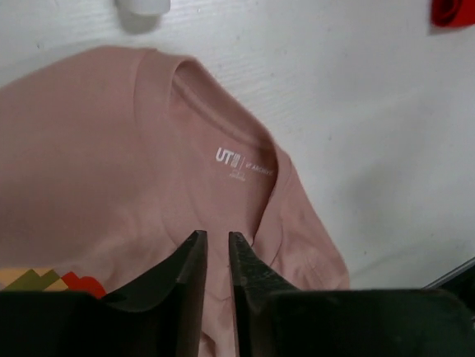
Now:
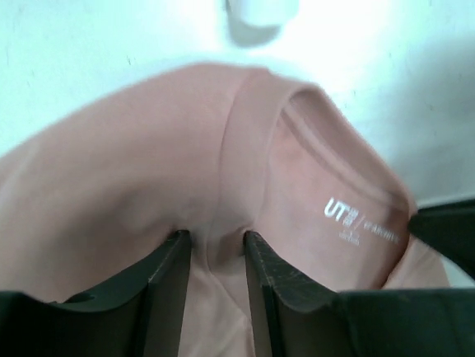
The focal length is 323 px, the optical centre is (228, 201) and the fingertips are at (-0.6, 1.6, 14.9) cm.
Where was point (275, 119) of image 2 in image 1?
[169, 90]
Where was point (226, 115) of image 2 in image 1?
[133, 92]
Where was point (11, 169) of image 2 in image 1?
out of view
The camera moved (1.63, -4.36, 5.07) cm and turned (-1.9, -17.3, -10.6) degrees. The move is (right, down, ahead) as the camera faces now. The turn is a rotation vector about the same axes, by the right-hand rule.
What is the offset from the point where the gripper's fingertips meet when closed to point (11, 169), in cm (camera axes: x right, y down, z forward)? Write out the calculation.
Match in image 1: out of view, so can't triangulate
Depth ≈ 15.4 cm
Right of the camera ≈ -10.5 cm
Down from the camera ≈ -1.6 cm
Offset = (right, down, depth) - fingertips = (-10.5, -1.6, 15.4) - (-0.6, 1.6, 14.9) = (-9.9, -3.2, 0.5) cm
Between the fingers? no
